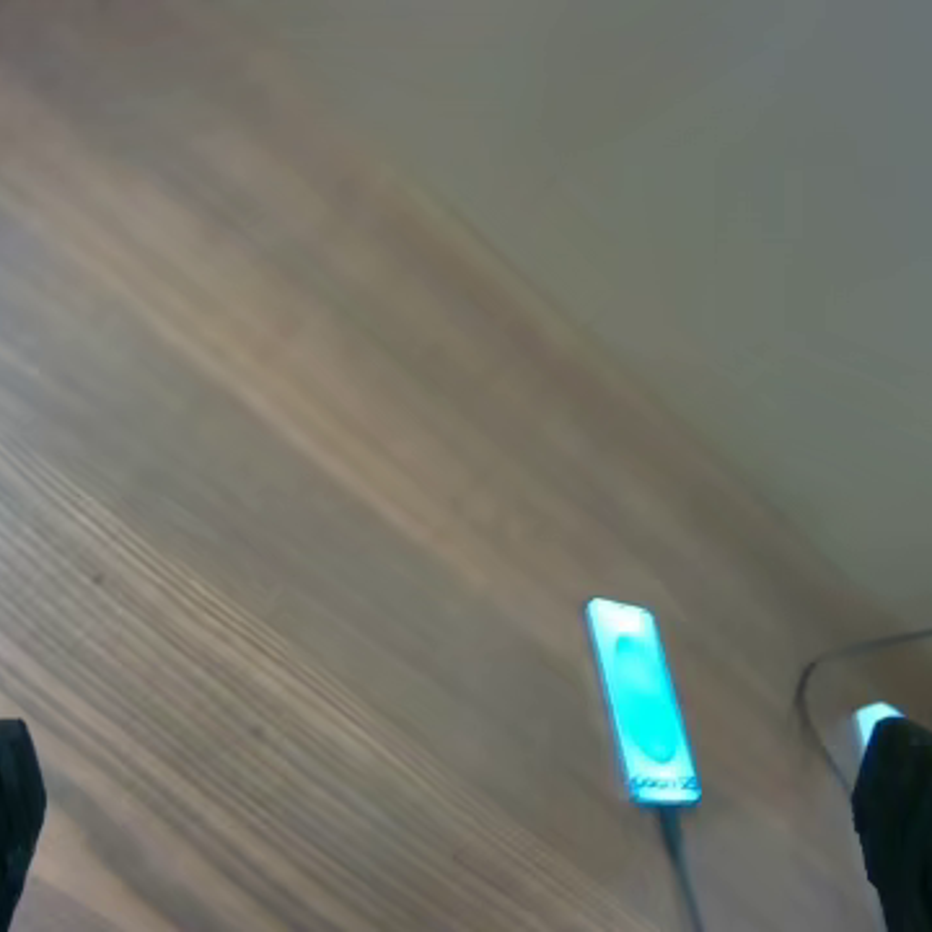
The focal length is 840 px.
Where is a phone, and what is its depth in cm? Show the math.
Pixel: (645, 713)
Opposite edges: (617, 604), (668, 804)
Size in pixels = √((668 − 617)² + (804 − 604)²) = 206 px
Actual size ≈ 14.4 cm
Distance from the camera = focal length × actual size ÷ size in pixels = 840 × 14.4 ÷ 206 = 58.7 cm
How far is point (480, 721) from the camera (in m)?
0.494
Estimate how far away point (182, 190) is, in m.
0.583
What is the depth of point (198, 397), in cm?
49.2
